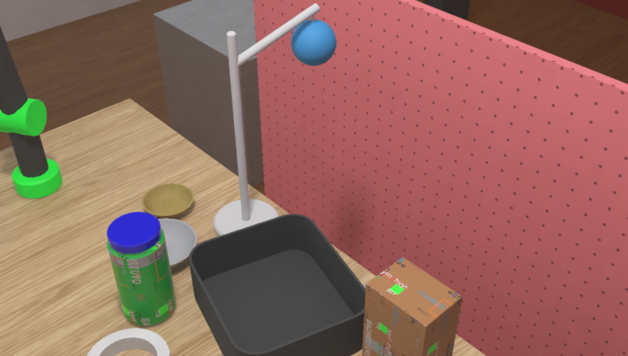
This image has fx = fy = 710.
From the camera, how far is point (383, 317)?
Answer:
816 mm.
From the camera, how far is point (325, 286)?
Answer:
1028 mm.
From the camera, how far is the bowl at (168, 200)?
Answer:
1182 mm.
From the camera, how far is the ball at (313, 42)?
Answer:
1009 mm.
